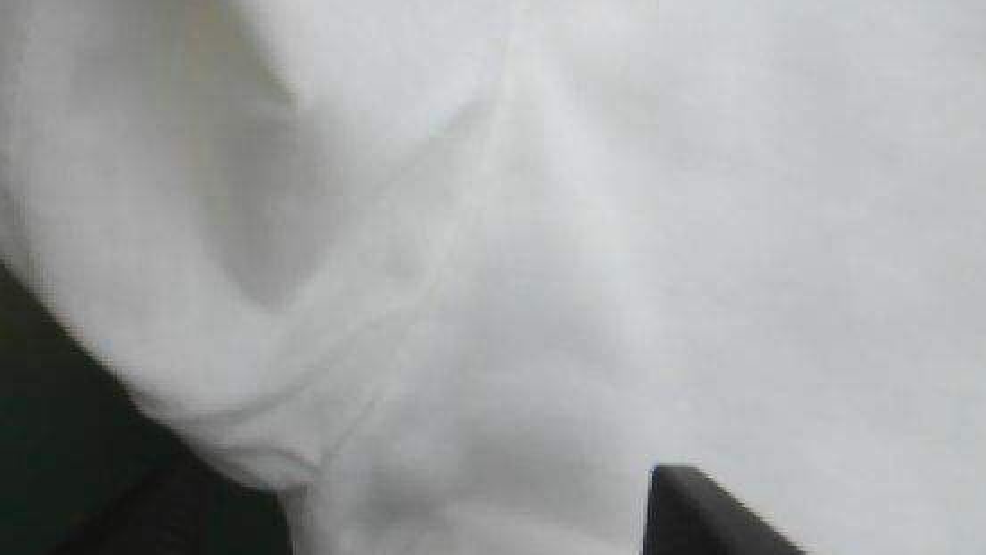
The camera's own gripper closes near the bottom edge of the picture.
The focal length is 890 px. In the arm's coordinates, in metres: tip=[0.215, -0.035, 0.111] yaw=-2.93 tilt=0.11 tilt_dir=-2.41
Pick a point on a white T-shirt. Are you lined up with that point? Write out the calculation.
White T-shirt: pixel (462, 214)
Spot straight below the gripper: (412, 423)
Offset right in the picture: about 0.010 m
Offset up in the picture: about 0.035 m
Picture right, in the arm's axes = (cos(yaw), sin(yaw)) = (cos(-2.93), sin(-2.93)) = (-0.978, -0.210)
Picture up, in the arm's axes = (-sin(yaw), cos(yaw)) = (0.210, -0.978)
Move = offset right * picture right + offset up * picture up = 0.010 * (-0.978, -0.210) + 0.035 * (0.210, -0.978) = (-0.002, -0.036) m
Target = tip + move = (0.215, -0.035) + (-0.002, -0.036) = (0.213, -0.071) m
Length of the move = sqrt((-0.002)^2 + (-0.036)^2) = 0.036 m
Lined up (within 0.02 m)? 0.036 >= 0.02, so no
